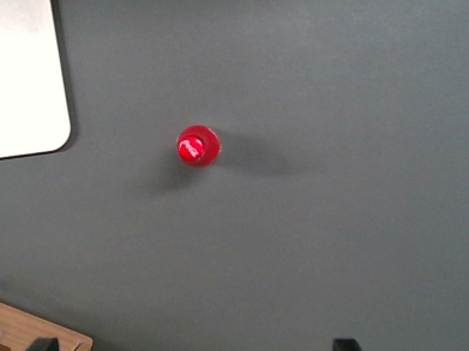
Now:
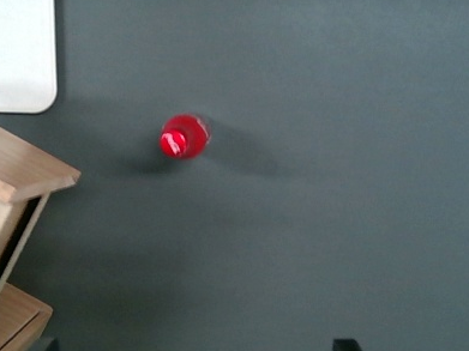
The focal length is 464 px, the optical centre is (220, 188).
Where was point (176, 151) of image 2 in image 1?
[195, 155]
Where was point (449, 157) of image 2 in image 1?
[448, 129]
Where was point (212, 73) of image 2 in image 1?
[214, 87]
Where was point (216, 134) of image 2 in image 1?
[226, 142]
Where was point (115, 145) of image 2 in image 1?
[132, 169]
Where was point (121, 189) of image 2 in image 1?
[144, 210]
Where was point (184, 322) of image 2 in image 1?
[223, 330]
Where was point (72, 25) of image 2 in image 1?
[77, 64]
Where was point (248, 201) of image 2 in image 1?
[266, 202]
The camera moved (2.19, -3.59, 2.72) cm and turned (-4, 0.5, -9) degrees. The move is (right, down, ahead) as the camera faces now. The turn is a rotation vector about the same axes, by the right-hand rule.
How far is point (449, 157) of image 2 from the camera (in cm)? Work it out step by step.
Same point in image 1: (448, 129)
Lens distortion: small
Corrected for the turn = (448, 129) rotated by (4, -0.5, 9) degrees = (454, 133)
Shift in y = 133 - 157 = -24 px
Pixels from centre = 133 - 188 = -55 px
Depth = (focal length × move down - pixels from centre × move ahead) / shift = (464 × (-3.59) - (-55) × 2.72) / (-24) = (-1665.76 - (-149.6)) / (-24) = -1516.16 / (-24) = 63.2 cm
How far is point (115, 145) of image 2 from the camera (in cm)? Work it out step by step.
Same point in image 1: (132, 169)
Lens distortion: small
Corrected for the turn = (132, 169) rotated by (4, -0.5, 9) degrees = (134, 122)
Shift in y = 122 - 145 = -23 px
Pixels from centre = 122 - 188 = -66 px
Depth = (focal length × move down - pixels from centre × move ahead) / shift = (464 × (-3.59) - (-66) × 2.72) / (-23) = (-1665.76 - (-179.52)) / (-23) = -1486.24 / (-23) = 64.6 cm
